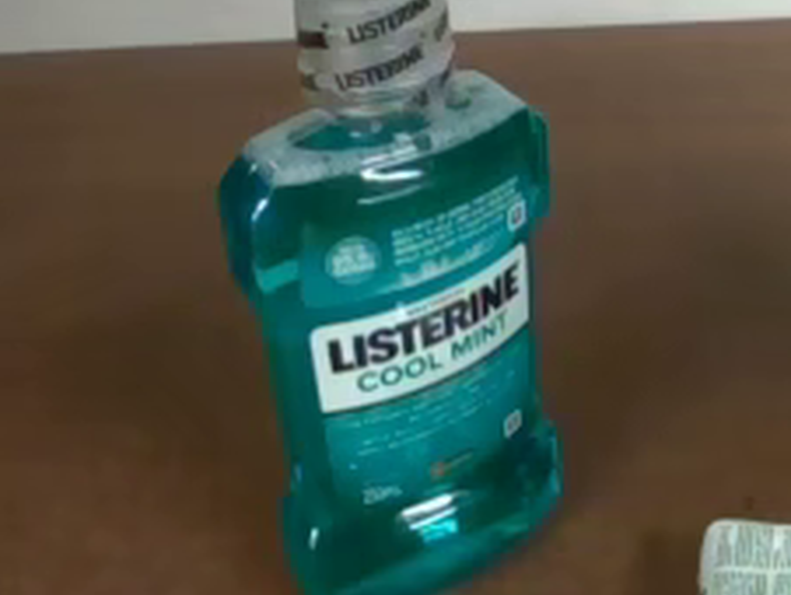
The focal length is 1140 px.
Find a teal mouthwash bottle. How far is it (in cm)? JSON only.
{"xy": [383, 197], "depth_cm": 23.8}
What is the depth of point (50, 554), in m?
0.320
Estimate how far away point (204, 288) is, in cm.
42.9
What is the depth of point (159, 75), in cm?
59.9
